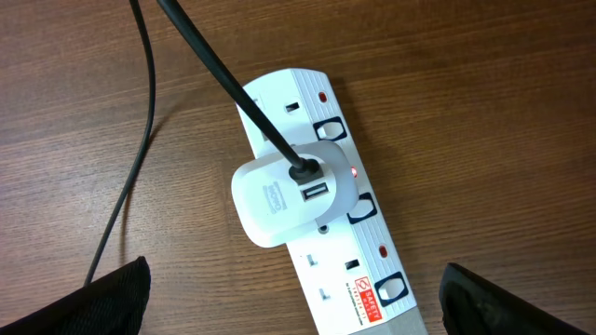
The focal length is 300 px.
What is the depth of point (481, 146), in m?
0.210
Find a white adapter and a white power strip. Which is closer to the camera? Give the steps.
White adapter: at (284, 208), depth ≈ 16.1 cm
White power strip: at (350, 273), depth ≈ 18.8 cm
Comparison: 16.1 < 18.8
Answer: white adapter
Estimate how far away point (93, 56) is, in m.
0.247
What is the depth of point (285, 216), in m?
0.162
